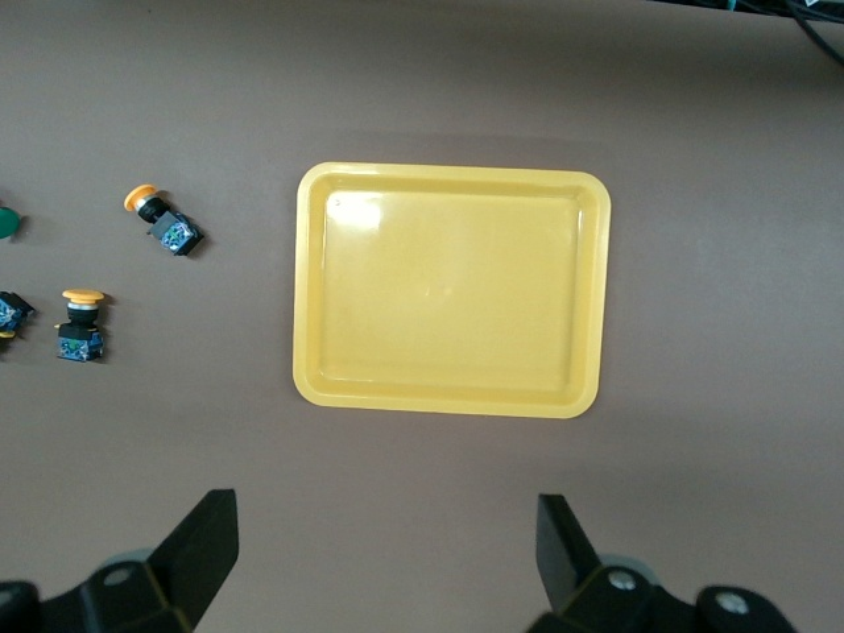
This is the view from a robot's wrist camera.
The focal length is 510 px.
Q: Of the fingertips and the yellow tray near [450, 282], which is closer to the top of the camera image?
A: The yellow tray near [450, 282]
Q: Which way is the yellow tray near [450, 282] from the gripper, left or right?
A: Right
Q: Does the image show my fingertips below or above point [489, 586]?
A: Above
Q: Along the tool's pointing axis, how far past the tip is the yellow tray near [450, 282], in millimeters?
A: 420 mm
